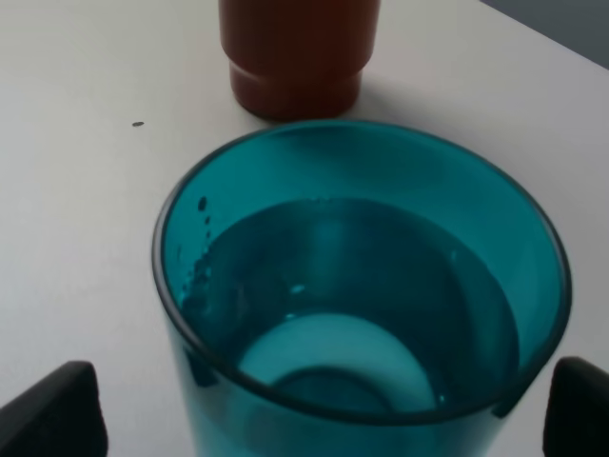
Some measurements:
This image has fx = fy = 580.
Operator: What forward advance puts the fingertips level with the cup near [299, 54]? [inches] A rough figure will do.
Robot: 7
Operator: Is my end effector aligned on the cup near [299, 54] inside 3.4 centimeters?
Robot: No
